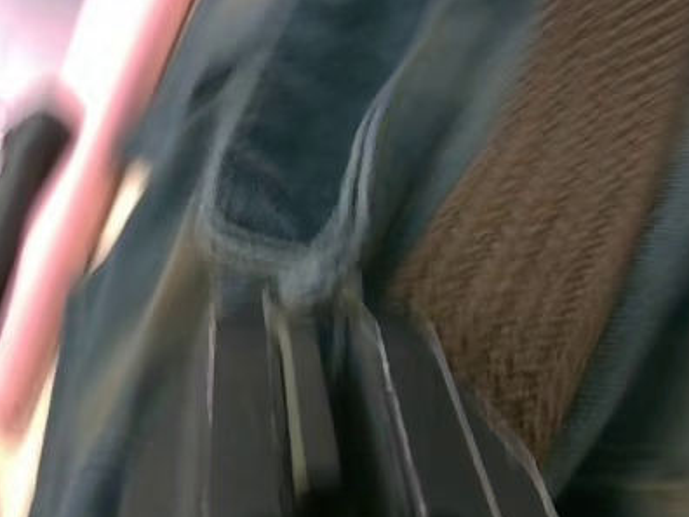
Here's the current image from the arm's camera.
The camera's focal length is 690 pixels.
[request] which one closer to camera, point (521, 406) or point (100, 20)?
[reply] point (521, 406)
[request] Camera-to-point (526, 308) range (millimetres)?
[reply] ~95 mm
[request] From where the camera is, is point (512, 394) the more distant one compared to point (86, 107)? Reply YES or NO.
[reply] NO
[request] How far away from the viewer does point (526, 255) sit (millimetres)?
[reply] ~99 mm
